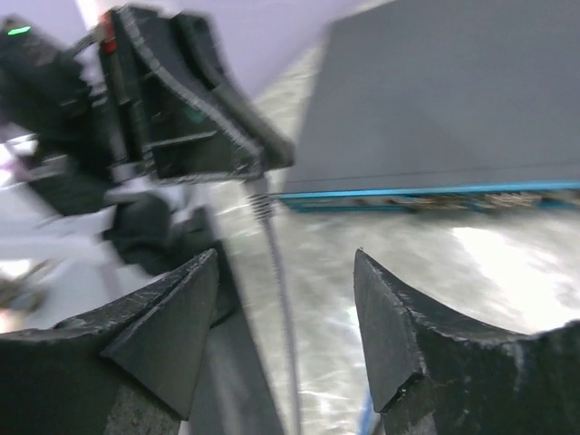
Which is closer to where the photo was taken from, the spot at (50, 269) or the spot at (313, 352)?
the spot at (313, 352)
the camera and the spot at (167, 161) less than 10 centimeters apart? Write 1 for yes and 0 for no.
0
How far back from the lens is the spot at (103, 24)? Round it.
20 centimeters
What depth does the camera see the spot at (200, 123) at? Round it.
19 centimeters
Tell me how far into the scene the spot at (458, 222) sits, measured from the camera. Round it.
34 centimeters
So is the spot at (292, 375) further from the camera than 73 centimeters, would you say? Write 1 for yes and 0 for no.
0
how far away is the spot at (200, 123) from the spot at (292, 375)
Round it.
28 centimeters
